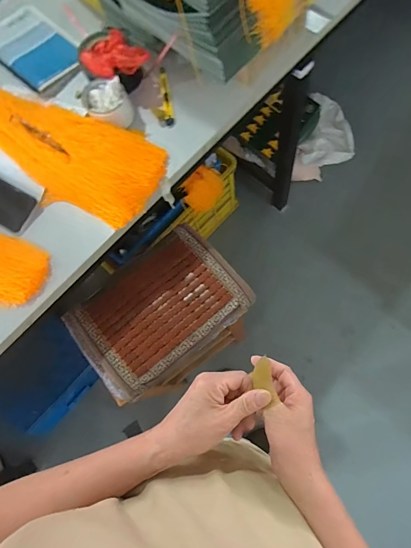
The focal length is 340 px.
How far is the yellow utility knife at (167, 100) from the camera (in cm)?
69.8
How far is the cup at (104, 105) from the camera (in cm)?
65.7
